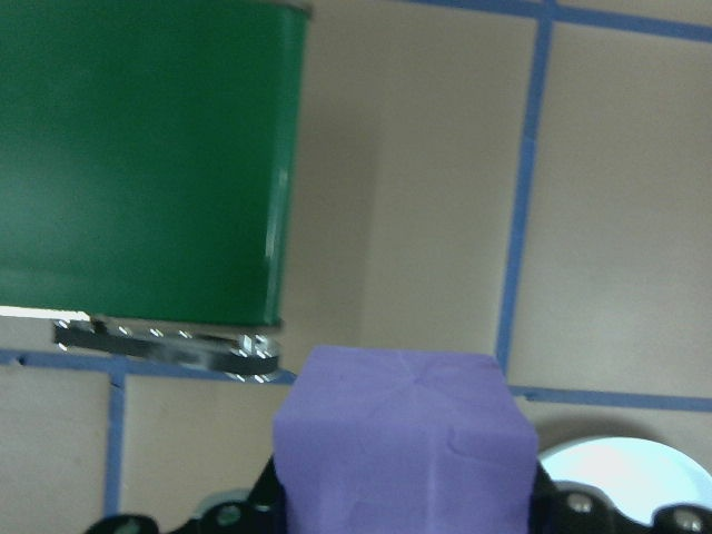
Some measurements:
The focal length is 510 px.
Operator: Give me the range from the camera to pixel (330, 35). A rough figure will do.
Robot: About 13 inches.
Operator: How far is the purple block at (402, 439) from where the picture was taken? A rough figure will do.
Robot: About 5 inches.
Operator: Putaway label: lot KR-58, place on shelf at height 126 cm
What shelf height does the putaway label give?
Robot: The label gives a shelf height of 126 cm.
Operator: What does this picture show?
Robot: A gripper holds a purple block above a beige surface marked with blue lines, with a green boxy object at the upper left and a pale round object at the lower right.
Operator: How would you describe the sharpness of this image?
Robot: Soft and slightly blurry
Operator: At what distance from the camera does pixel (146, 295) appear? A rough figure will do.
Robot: About 10 inches.
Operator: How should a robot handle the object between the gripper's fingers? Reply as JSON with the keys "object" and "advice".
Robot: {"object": "purple block", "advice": "Keep a steady grip on opposite sides and lower it gently before letting go."}
